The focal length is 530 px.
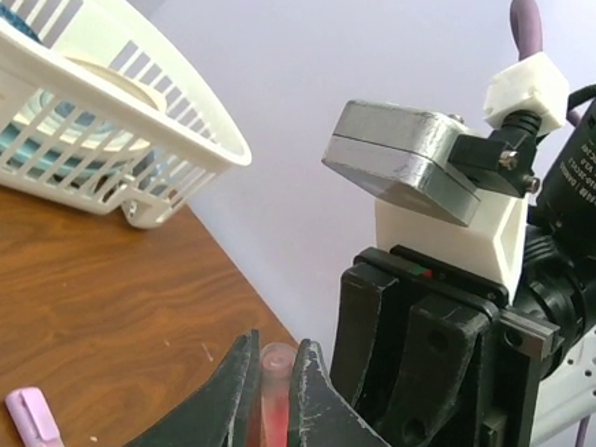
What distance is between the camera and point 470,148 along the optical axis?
15.0cm

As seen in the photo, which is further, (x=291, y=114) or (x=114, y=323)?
(x=291, y=114)

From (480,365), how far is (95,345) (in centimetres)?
39.9

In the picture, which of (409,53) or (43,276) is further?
(409,53)

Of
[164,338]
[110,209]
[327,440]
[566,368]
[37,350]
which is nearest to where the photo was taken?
[327,440]

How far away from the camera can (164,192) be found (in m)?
0.636

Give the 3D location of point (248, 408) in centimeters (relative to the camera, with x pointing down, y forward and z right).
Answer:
(3.4, 9.6, -0.9)

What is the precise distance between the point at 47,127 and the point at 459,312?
440 millimetres

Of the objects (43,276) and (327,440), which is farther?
(43,276)

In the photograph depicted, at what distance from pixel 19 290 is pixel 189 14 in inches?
24.30

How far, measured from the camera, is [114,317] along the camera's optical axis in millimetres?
524

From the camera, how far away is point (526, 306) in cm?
20.8

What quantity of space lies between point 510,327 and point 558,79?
76 millimetres

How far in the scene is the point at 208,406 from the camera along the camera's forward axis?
0.094 metres

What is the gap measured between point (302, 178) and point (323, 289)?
0.181 metres

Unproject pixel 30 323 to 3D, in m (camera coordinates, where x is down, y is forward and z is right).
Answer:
(0.083, 0.437, -0.221)

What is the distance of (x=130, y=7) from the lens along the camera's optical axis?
2.463 feet

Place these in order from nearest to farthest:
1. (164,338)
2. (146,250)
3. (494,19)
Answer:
1. (164,338)
2. (146,250)
3. (494,19)

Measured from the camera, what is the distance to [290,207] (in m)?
0.870

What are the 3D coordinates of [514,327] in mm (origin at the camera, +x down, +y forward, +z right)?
(33, 167, 70)

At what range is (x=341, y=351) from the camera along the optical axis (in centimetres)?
19.8

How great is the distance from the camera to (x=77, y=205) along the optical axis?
0.584 m

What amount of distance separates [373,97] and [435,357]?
2.281 feet
